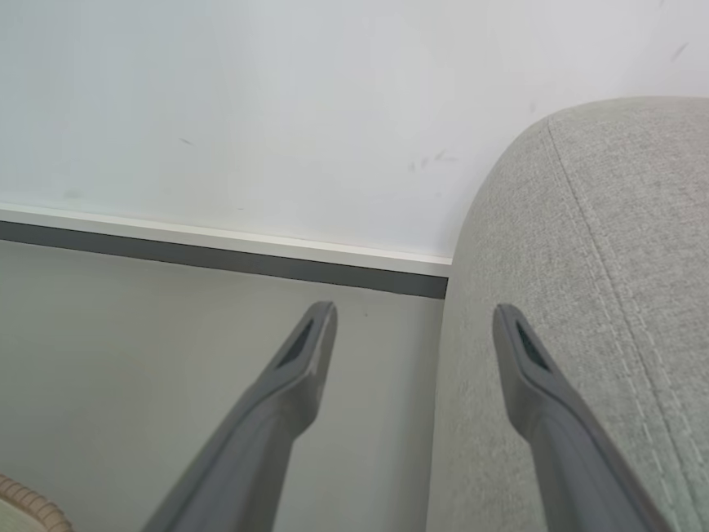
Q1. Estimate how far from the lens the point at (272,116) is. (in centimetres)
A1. 46.7 centimetres

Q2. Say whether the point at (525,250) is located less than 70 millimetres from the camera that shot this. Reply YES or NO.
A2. NO

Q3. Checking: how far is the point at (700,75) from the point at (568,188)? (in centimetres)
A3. 31.8 centimetres

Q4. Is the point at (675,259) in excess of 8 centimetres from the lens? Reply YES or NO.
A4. YES

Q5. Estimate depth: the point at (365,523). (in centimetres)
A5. 35.0 centimetres

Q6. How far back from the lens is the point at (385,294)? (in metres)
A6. 0.581 metres

